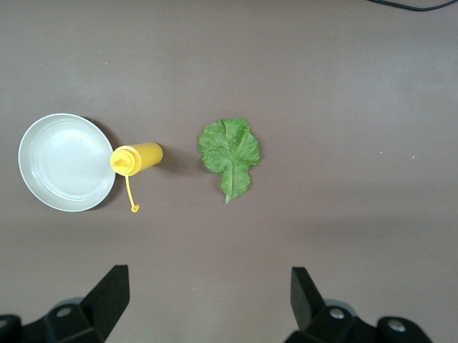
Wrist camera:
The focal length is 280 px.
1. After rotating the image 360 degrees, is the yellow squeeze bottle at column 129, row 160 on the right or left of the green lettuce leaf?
left
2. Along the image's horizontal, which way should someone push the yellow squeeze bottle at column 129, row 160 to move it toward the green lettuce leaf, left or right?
right
